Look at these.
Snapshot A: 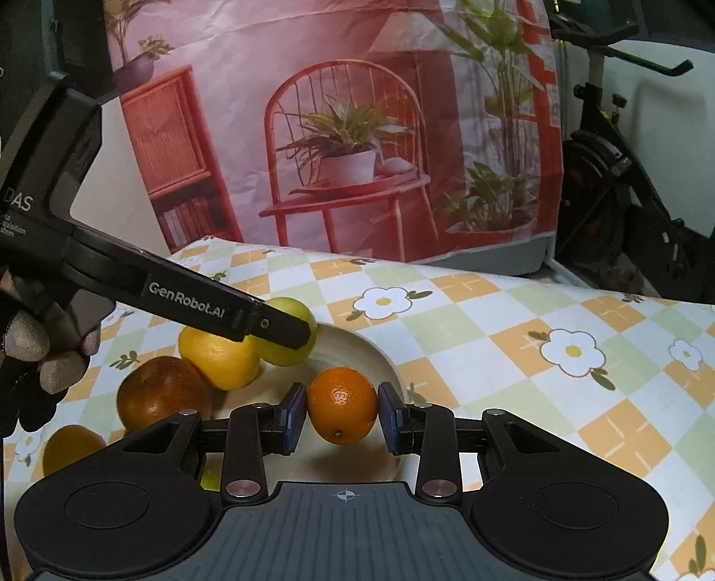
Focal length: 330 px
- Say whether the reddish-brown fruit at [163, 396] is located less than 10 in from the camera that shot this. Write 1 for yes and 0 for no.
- 1
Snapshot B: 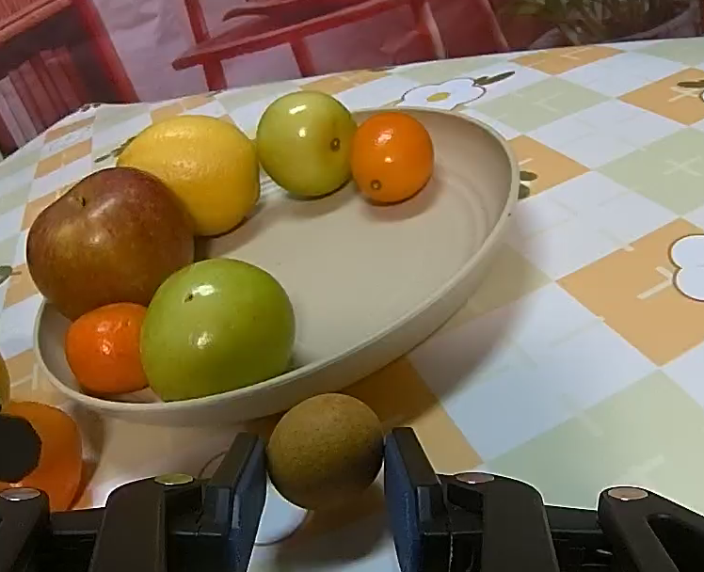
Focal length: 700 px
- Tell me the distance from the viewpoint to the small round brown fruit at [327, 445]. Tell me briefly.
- I'd say 5.6 in.
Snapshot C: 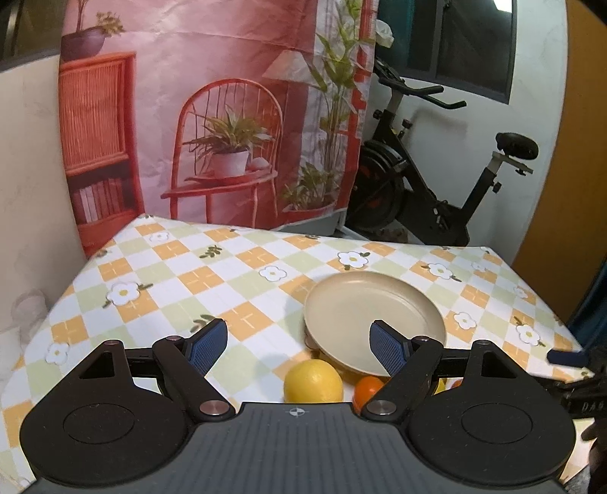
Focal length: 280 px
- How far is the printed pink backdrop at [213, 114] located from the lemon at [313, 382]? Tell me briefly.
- 31.9 in or so.
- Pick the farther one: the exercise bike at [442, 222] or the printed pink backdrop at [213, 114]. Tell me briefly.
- The exercise bike is more distant.
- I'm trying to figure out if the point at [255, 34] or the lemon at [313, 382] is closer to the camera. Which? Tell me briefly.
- Should be the lemon at [313, 382].
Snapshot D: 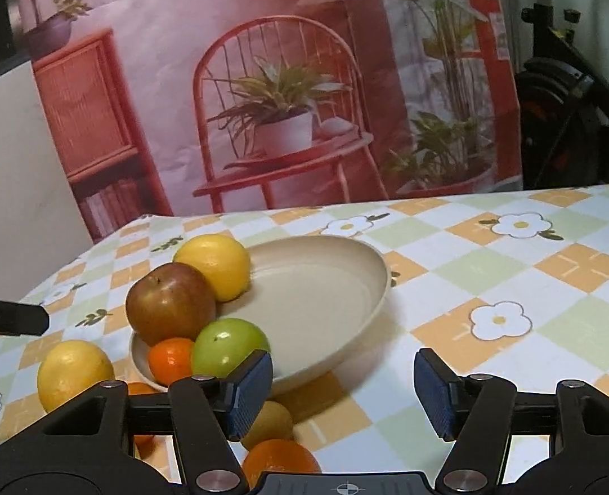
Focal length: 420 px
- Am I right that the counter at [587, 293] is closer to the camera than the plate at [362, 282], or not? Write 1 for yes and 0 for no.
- 1
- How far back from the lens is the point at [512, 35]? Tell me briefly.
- 43.7 in from the camera.
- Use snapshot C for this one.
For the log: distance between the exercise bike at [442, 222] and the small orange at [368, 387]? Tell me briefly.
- roughly 46.2 in
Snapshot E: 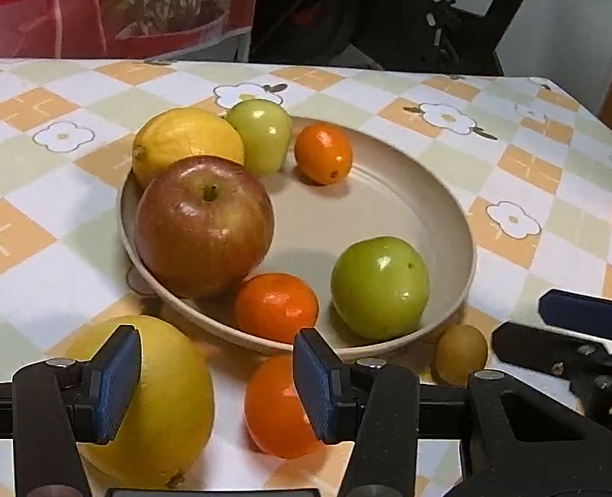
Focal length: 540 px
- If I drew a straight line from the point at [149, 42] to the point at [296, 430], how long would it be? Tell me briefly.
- Around 42.1 in.
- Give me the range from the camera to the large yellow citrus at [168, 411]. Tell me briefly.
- 6.5 in from the camera.
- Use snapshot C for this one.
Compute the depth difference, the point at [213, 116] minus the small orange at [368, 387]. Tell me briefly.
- By about 20.3 in.
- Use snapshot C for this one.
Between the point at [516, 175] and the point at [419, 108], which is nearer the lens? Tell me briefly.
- That would be the point at [516, 175].
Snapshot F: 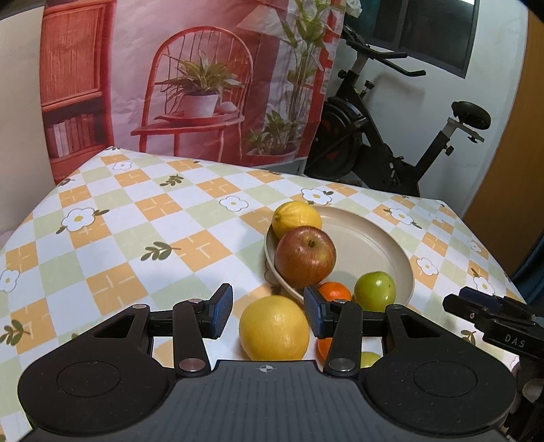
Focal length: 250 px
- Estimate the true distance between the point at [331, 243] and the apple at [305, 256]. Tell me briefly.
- 1.5 in
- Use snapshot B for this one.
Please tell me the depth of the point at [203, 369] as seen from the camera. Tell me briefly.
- Its depth is about 7.8 in.
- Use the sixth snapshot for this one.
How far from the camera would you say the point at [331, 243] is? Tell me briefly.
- Roughly 10.1 in.
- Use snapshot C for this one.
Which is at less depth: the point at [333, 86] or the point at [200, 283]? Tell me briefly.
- The point at [200, 283] is closer to the camera.
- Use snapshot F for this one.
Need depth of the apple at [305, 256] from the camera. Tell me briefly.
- Around 9.3 in.
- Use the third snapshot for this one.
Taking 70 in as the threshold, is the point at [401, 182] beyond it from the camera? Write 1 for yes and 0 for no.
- 0
